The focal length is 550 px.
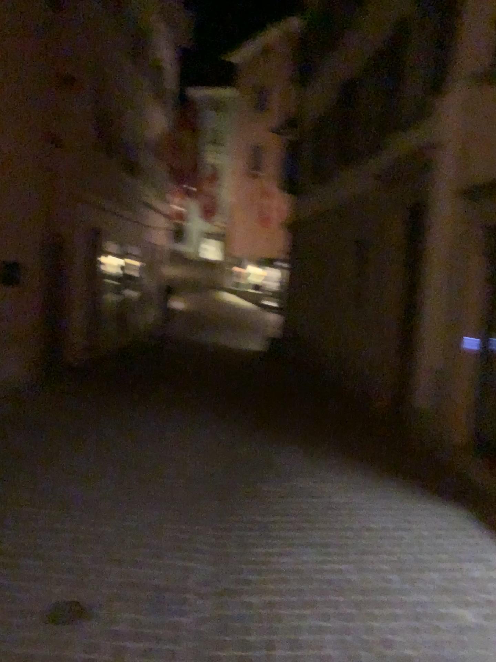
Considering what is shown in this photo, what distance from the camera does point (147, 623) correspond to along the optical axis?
257 cm

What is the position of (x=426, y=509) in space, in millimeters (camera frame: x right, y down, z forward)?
(1275, 1320, 3941)

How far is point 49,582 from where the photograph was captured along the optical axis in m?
2.86

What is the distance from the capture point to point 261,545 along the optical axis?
338cm

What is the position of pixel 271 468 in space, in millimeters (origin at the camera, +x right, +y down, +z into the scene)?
(210, 1248, 4793)

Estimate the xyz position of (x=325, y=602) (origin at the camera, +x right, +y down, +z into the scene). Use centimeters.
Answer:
(40, 140, 279)

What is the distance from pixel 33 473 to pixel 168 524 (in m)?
1.36

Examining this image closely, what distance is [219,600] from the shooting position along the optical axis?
2.80 m

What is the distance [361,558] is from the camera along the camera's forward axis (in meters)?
3.22

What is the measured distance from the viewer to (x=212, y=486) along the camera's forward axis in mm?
4344

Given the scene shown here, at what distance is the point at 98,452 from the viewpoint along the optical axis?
16.1 ft

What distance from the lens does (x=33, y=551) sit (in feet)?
10.4

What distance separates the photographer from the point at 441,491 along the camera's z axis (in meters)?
4.30

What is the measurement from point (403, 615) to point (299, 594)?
0.51 m
